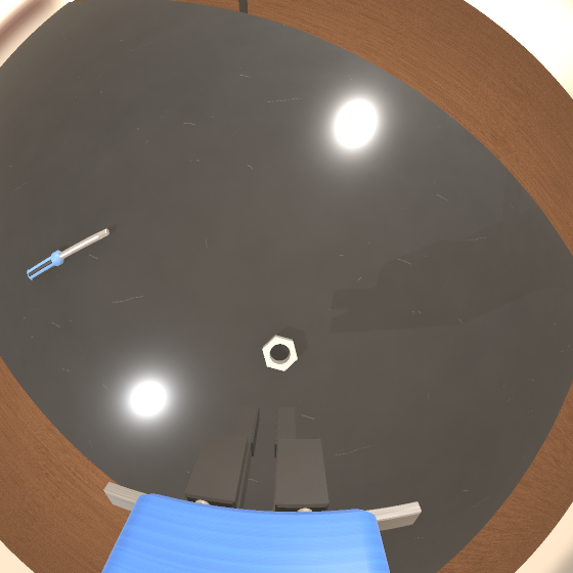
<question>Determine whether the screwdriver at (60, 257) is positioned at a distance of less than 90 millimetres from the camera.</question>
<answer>nope</answer>
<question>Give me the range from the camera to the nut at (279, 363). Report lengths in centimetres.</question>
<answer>21.5 centimetres</answer>
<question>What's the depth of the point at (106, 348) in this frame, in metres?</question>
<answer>0.219 metres</answer>
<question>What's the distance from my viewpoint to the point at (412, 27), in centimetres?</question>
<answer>132.7 centimetres</answer>
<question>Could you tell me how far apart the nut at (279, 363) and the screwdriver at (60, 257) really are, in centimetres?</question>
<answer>24.6 centimetres</answer>
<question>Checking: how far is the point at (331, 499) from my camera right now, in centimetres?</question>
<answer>22.0 centimetres</answer>
